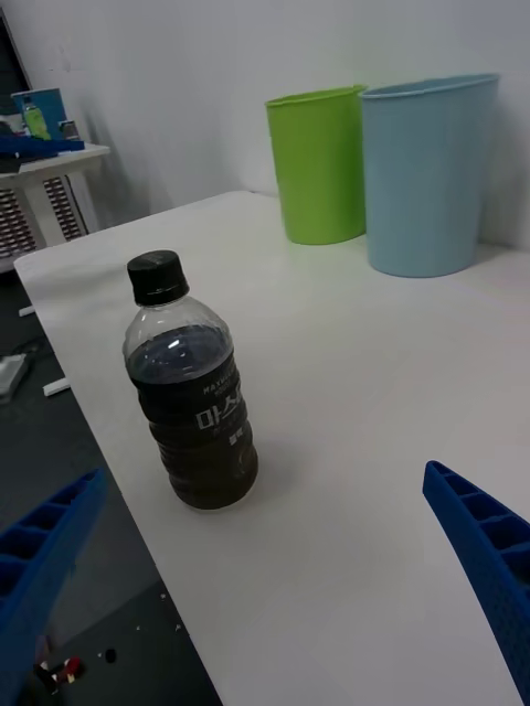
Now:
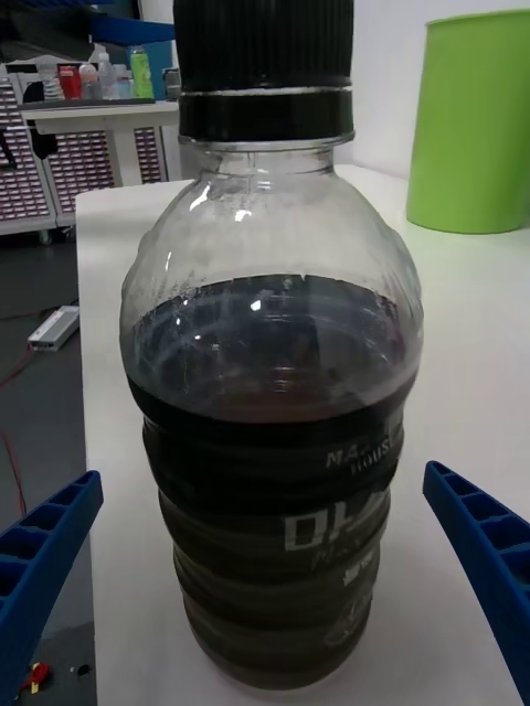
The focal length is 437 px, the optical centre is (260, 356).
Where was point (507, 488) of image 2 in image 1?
[331, 403]
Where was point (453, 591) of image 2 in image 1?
[300, 454]
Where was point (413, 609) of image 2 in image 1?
[281, 466]
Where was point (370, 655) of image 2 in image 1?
[262, 487]
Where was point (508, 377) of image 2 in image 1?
[341, 344]
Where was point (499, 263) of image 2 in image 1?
[347, 263]
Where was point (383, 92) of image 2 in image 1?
[254, 130]
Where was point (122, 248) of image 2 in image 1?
[72, 304]
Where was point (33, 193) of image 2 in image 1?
out of view
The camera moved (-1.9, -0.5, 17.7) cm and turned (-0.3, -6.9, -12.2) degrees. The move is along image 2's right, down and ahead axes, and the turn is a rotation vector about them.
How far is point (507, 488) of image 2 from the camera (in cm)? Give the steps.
Match in image 1: (331, 403)
Lens distortion: small
Without the rotation = (331, 403) rotated by (0.3, 6.9, 12.2) degrees = (374, 422)
Shift in x = 374 − 507 = -133 px
Pixels from centre = 374 − 260 = 114 px
Depth = (focal length × move right − pixels from centre × move ahead) / shift = (437 × (-1.9) − 114 × 17.7) / (-133) = (-830.3 − 2017.8) / (-133) = -2848.1 / (-133) = 21.4 cm
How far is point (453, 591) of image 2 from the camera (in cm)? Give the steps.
Match in image 1: (300, 454)
Lens distortion: small
Without the rotation = (300, 454) rotated by (0.3, 6.9, 12.2) degrees = (332, 465)
Shift in y = 465 − 591 = -126 px
Pixels from centre = 465 − 356 = 109 px
Depth = (focal length × move down − pixels from centre × move ahead) / shift = (437 × (-0.5) − 109 × 17.7) / (-126) = (-218.5 − 1929.3) / (-126) = -2147.8 / (-126) = 17.0 cm
